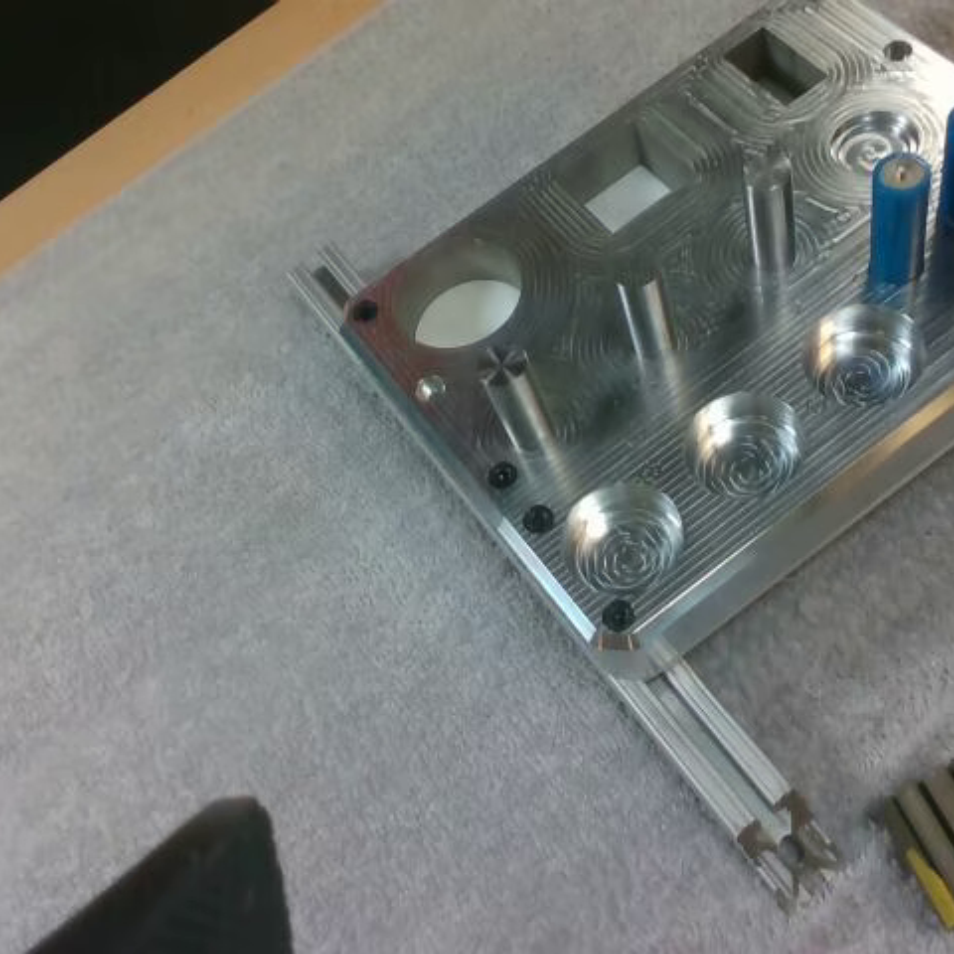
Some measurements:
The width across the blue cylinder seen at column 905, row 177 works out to 0.017 m.
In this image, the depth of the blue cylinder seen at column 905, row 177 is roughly 0.383 m.
